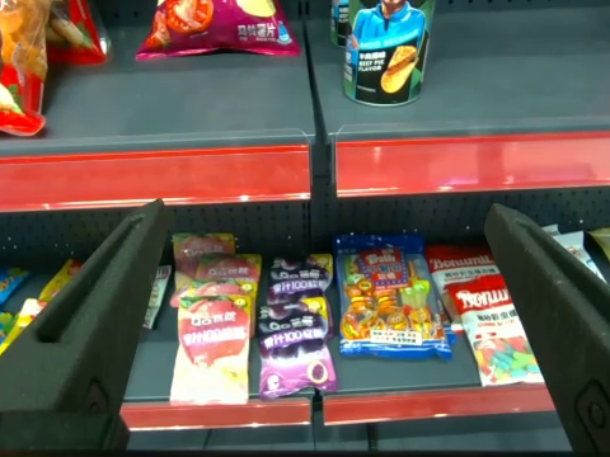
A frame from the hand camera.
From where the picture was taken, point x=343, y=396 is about 575 millimetres away.
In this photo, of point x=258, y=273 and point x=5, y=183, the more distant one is point x=258, y=273.
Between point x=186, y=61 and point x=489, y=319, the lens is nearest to point x=186, y=61.
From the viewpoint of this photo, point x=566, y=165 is 303 millimetres away.
